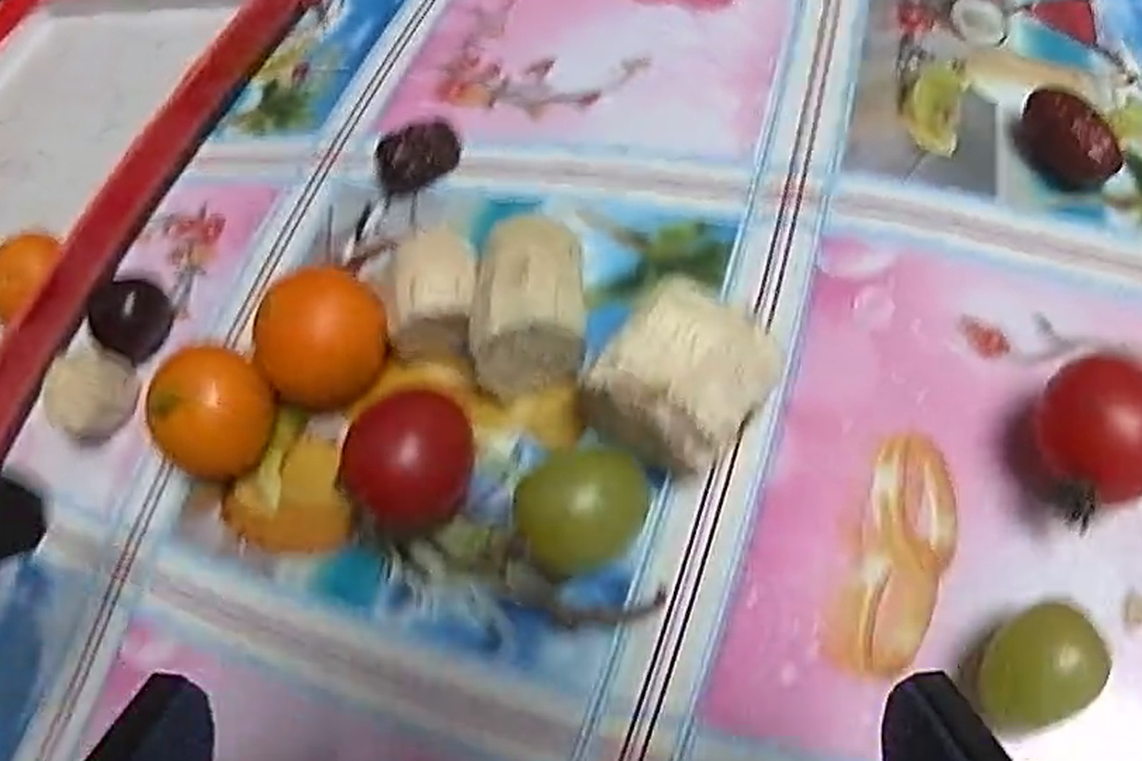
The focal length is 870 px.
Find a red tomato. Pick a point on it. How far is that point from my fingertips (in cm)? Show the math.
Where the fingertips would meet: at (550, 687), depth ≈ 12.9 cm
Red tomato: at (408, 456), depth ≈ 17.9 cm
Forward = object depth - fingertip depth = 17.9 - 12.9 = 5.0 cm
Right of the fingertips ≈ -2.9 cm
Down from the fingertips ≈ -3.5 cm
Total distance = √(forward² + right² + down²) = √(5.0² + (-2.9)² + (-3.5)²) = 6.8 cm
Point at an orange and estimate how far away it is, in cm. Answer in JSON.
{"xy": [213, 412], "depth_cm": 19.6}
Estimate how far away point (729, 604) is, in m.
0.17
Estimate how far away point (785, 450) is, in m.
0.18
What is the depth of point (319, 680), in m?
0.19
